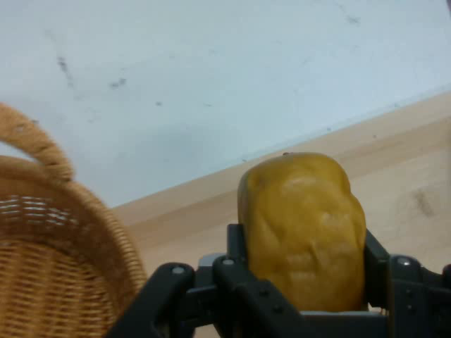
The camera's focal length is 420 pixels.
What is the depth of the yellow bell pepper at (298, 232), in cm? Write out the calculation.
True span ≈ 4.4 cm
Edge pixels: (244, 232), (365, 232)
Span in the image = 365 − 244 = 121 px
Distance = focal length × true span ÷ span in the image = 420 × 4.4 ÷ 121 = 15.3 cm
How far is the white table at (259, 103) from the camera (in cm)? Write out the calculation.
True span ≈ 36.1 cm
Edge pixels: (8, 103), (409, 103)
Span in the image = 409 − 8 = 401 px
Distance = focal length × true span ÷ span in the image = 420 × 36.1 ÷ 401 = 37.8 cm
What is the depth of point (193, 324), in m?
0.131
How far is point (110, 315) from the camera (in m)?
0.316
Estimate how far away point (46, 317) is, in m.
0.319
